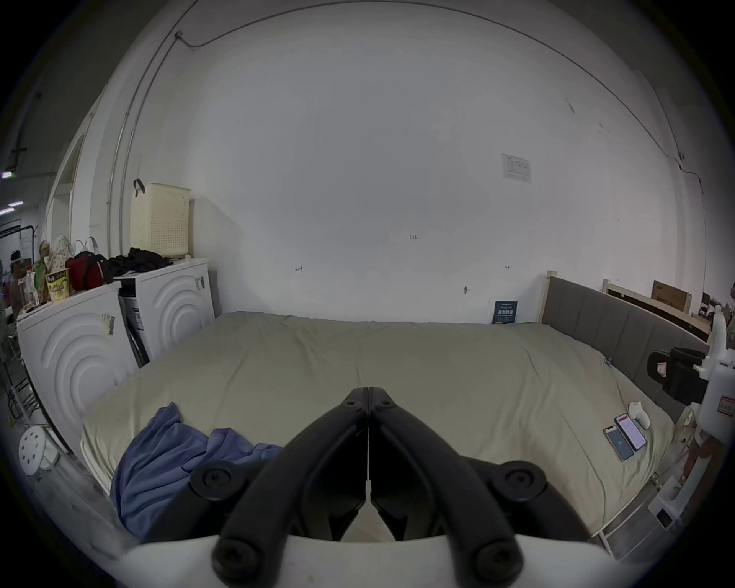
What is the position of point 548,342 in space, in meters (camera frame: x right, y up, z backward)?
(0.921, -0.244, -0.839)

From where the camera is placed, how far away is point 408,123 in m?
0.99

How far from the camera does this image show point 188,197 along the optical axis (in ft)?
3.46

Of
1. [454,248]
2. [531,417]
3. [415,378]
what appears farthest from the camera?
[454,248]

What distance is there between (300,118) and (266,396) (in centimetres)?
144.7

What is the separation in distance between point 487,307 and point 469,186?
0.74 m

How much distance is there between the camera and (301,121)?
3.305 ft

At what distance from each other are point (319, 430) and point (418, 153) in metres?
1.32

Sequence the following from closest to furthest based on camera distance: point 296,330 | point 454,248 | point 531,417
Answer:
point 531,417, point 296,330, point 454,248

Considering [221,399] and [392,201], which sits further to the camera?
[392,201]

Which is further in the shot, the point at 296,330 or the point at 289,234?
the point at 289,234

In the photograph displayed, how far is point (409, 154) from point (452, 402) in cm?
119.8

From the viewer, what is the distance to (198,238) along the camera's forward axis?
121.0 centimetres

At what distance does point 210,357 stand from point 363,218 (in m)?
1.00

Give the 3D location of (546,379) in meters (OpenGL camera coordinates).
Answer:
(0.655, -0.311, -0.582)

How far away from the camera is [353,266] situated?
3.955 feet

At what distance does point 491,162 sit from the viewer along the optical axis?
1.01 metres

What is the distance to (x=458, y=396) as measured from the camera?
0.57 m

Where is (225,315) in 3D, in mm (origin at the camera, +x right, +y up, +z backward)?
(-846, -121, -1116)

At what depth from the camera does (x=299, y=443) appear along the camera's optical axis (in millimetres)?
61

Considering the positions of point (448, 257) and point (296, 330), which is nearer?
point (296, 330)

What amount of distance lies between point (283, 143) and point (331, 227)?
0.64 m

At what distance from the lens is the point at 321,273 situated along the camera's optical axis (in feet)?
4.02
